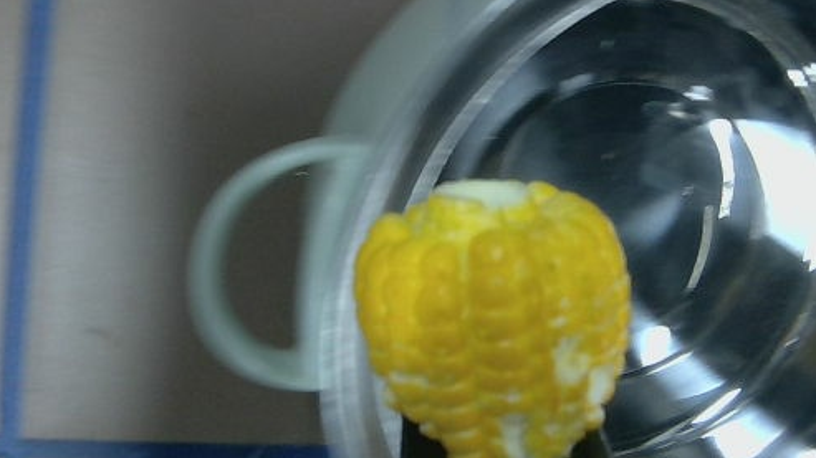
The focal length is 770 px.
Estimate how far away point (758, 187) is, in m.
0.33
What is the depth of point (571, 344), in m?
0.13
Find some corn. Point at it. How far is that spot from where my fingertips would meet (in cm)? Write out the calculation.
Where the fingertips would meet: at (492, 431), depth ≈ 16.0 cm
Corn: at (492, 290), depth ≈ 12.9 cm
Ahead = object depth - fingertip depth = 12.9 - 16.0 = -3.1 cm
Right of the fingertips ≈ -0.2 cm
Down from the fingertips ≈ -3.5 cm
Total distance = √(ahead² + right² + down²) = √((-3.1)² + (-0.2)² + (-3.5)²) = 4.7 cm
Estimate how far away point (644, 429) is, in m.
0.33
